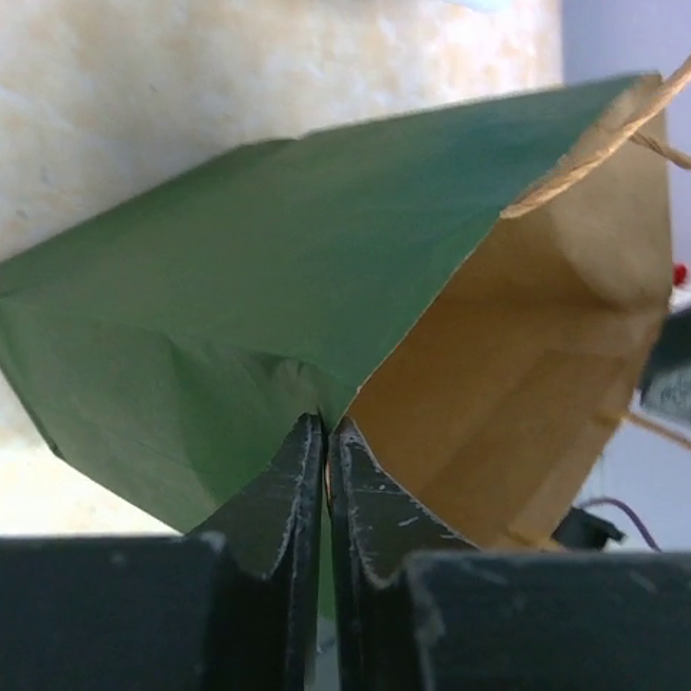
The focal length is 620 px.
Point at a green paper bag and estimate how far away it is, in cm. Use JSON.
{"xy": [313, 279], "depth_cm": 17.6}
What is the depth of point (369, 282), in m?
0.16
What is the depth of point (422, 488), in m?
0.28
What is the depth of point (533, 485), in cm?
26.7
